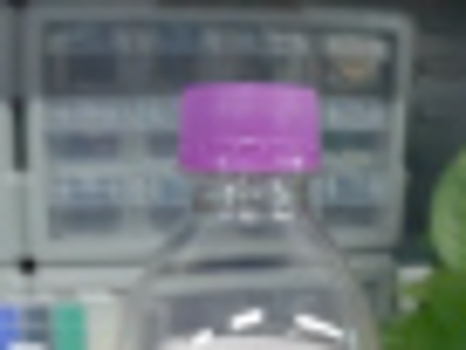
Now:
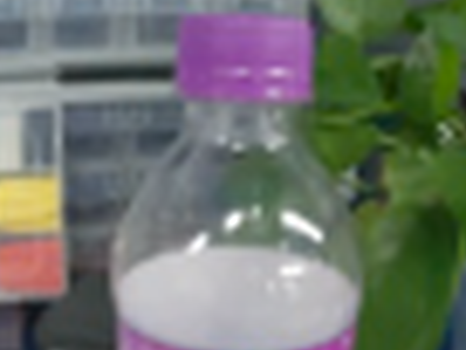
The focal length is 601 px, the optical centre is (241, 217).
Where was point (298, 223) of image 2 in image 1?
moved
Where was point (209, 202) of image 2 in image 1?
moved
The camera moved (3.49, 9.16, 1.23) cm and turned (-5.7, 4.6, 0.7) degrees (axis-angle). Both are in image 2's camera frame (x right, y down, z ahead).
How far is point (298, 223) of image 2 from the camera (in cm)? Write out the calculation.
Same point in image 1: it moved, so can't triangulate
Depth ≈ 12.4 cm
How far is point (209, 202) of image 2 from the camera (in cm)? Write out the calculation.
Same point in image 1: it moved, so can't triangulate
Depth ≈ 12.3 cm
